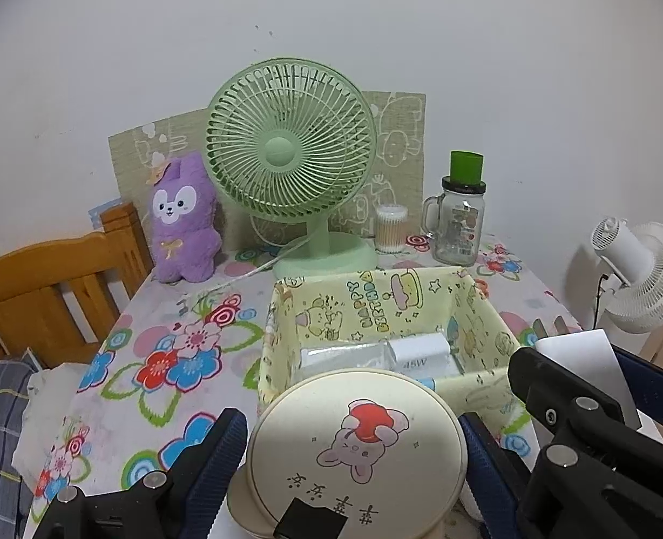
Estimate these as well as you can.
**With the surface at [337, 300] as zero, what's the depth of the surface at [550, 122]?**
about 21.6 centimetres

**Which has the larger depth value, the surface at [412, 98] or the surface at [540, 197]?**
the surface at [540, 197]

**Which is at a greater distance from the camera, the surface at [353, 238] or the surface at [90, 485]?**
the surface at [353, 238]

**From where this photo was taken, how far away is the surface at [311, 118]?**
about 34.1 centimetres

